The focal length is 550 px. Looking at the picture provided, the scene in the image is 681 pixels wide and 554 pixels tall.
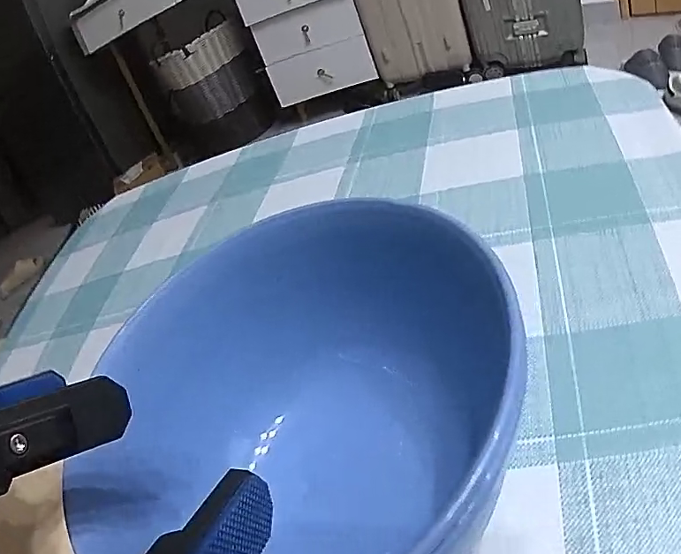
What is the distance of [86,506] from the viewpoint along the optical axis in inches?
7.34

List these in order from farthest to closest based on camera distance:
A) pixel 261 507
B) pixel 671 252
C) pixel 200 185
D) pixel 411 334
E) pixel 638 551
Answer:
pixel 200 185, pixel 671 252, pixel 411 334, pixel 638 551, pixel 261 507

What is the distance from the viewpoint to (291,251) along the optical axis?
0.261 m

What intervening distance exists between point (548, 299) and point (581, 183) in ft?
0.403

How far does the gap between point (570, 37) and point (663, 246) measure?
1.599 metres

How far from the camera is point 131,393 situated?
9.12 inches

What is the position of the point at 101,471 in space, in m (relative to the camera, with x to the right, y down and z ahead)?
(-0.106, 0.076, 0.203)

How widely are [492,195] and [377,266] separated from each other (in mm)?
187

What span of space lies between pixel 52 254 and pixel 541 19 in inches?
85.38

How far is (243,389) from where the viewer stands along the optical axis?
26.3cm

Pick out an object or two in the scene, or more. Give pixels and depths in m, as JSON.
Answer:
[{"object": "blue bowls", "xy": [323, 371], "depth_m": 0.266}]

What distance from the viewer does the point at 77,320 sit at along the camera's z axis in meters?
0.527

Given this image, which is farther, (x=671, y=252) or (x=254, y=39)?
(x=254, y=39)

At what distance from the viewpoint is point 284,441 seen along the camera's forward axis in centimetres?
25.6

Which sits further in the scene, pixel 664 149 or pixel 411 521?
pixel 664 149

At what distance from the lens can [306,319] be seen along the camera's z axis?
26.6cm

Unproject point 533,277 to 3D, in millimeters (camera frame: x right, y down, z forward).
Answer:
(118, -1, 317)

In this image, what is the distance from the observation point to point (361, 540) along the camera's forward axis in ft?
0.684
